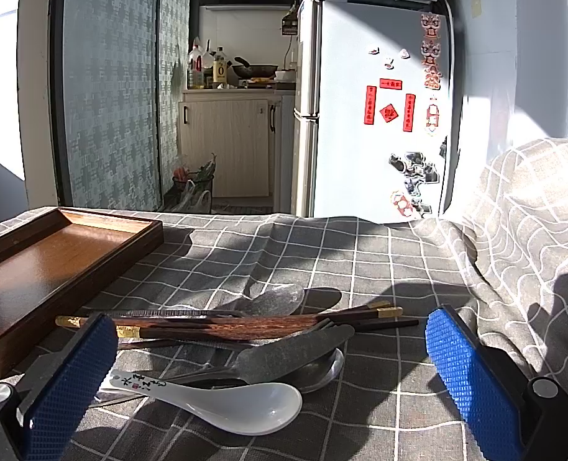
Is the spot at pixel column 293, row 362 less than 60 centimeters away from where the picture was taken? Yes.
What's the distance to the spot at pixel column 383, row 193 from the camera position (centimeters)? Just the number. 97.3
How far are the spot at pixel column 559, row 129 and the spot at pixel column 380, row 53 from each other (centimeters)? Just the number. 47.4
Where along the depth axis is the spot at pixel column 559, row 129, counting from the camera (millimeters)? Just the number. 679
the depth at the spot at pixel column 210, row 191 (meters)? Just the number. 2.004
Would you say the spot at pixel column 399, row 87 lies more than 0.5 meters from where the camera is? Yes.
